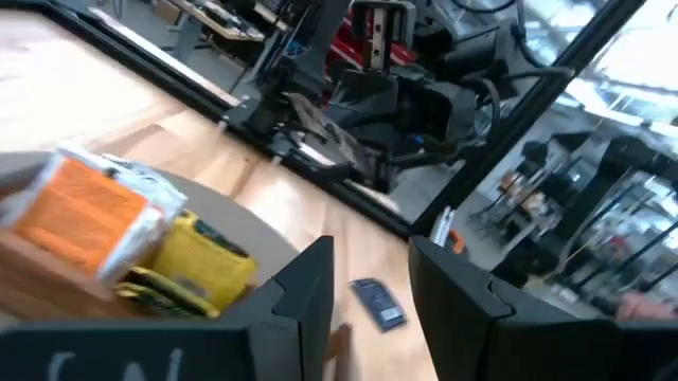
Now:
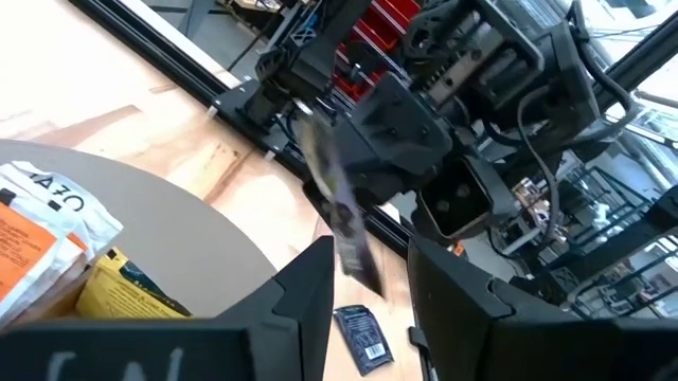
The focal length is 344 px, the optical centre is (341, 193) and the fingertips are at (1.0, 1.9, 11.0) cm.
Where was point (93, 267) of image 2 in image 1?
[171, 226]
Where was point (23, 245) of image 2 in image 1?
[125, 207]
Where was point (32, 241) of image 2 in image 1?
[131, 205]
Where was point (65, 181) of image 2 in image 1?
[142, 166]
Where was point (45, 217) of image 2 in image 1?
[139, 186]
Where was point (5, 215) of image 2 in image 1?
[111, 186]
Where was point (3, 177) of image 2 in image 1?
[106, 161]
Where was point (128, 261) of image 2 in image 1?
[198, 218]
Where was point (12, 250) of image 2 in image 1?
[118, 211]
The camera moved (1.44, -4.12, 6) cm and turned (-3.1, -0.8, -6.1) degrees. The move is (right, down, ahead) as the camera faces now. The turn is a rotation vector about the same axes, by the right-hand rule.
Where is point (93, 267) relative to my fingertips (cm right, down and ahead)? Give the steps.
In image 1: (171, 226)
Lens distortion: small
Corrected for the turn = (171, 226) rotated by (3.1, 0.8, 6.1) degrees = (176, 189)
Disparity in x = 176 - 93 = 83 px
Pixels from centre = 176 - 341 = -165 px
Depth = (focal length * move right - pixels from centre * move ahead) / disparity = (344 * 1.44 - (-165) * 6) / 83 = (495.36 - (-990)) / 83 = 1485.36 / 83 = 17.9 cm
Right of the camera ≈ -13.1 cm
Down from the camera ≈ 3.9 cm
From the fingertips = (right, down, depth) - fingertips = (-13.1, 3.9, 17.9) - (1.0, 1.9, 11.0) = (-14.1, 2.0, 6.9) cm
If I closed now, would that point be between the fingertips? no
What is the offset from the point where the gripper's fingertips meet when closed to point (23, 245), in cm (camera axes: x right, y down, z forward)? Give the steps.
In image 1: (125, 207)
Lens distortion: small
Corrected for the turn = (125, 207) rotated by (3.1, 0.8, 6.1) degrees = (132, 166)
Disparity in x = 132 - 23 = 109 px
Pixels from centre = 132 - 341 = -209 px
Depth = (focal length * move right - pixels from centre * move ahead) / disparity = (344 * 1.44 - (-209) * 6) / 109 = (495.36 - (-1254)) / 109 = 1749.36 / 109 = 16.0 cm
Right of the camera ≈ -15.0 cm
Down from the camera ≈ 2.4 cm
From the fingertips = (right, down, depth) - fingertips = (-15.0, 2.4, 16.0) - (1.0, 1.9, 11.0) = (-16.0, 0.5, 5.0) cm
If I closed now, would that point be between the fingertips? no
